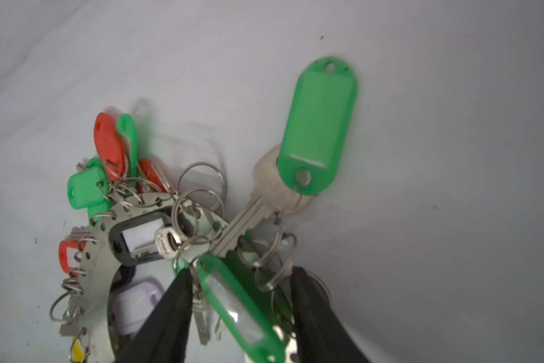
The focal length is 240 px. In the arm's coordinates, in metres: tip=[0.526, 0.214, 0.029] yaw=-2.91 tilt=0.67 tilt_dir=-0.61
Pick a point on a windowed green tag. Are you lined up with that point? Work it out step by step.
Windowed green tag: pixel (240, 310)
Where the gripper would land if lowered vertically: (237, 284)
Gap right in the picture ~ 0.007 m
Gap up in the picture ~ -0.003 m
Picture right, in the arm's axes = (cos(yaw), sin(yaw)) = (cos(-2.91), sin(-2.91)) = (-0.973, -0.230)
Picture up, in the arm's axes = (-sin(yaw), cos(yaw)) = (0.230, -0.973)
Move = gap right * picture right + gap up * picture up = 0.007 * (-0.973, -0.230) + (-0.003) * (0.230, -0.973) = (-0.008, 0.001) m
New position = tip + move = (0.526, 0.214) + (-0.008, 0.001) = (0.518, 0.215) m
Length of the move = sqrt((-0.008)**2 + 0.001**2) = 0.008 m
Lined up (within 0.02 m)? 0.008 < 0.02, so yes
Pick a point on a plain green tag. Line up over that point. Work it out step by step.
Plain green tag: pixel (316, 121)
Where the gripper would land if lowered vertically: (237, 284)
Gap right in the picture ~ 0.030 m
Gap up in the picture ~ 0.059 m
Picture right, in the arm's axes = (cos(yaw), sin(yaw)) = (cos(-2.91), sin(-2.91)) = (-0.973, -0.230)
Picture up, in the arm's axes = (-sin(yaw), cos(yaw)) = (0.230, -0.973)
Move = gap right * picture right + gap up * picture up = 0.030 * (-0.973, -0.230) + 0.059 * (0.230, -0.973) = (-0.016, -0.064) m
New position = tip + move = (0.526, 0.214) + (-0.016, -0.064) = (0.510, 0.150) m
Length of the move = sqrt((-0.016)**2 + (-0.064)**2) = 0.066 m
Lined up before moving (within 0.02 m)? 0.066 >= 0.02, so no
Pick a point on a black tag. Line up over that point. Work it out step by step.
Black tag: pixel (141, 239)
Where the gripper would land if lowered vertically: (237, 284)
Gap right in the picture ~ -0.055 m
Gap up in the picture ~ 0.008 m
Picture right, in the arm's axes = (cos(yaw), sin(yaw)) = (cos(-2.91), sin(-2.91)) = (-0.973, -0.230)
Picture up, in the arm's axes = (-sin(yaw), cos(yaw)) = (0.230, -0.973)
Move = gap right * picture right + gap up * picture up = -0.055 * (-0.973, -0.230) + 0.008 * (0.230, -0.973) = (0.055, 0.005) m
New position = tip + move = (0.526, 0.214) + (0.055, 0.005) = (0.581, 0.219) m
Length of the move = sqrt(0.055**2 + 0.005**2) = 0.055 m
Lined up before moving (within 0.02 m)? 0.055 >= 0.02, so no
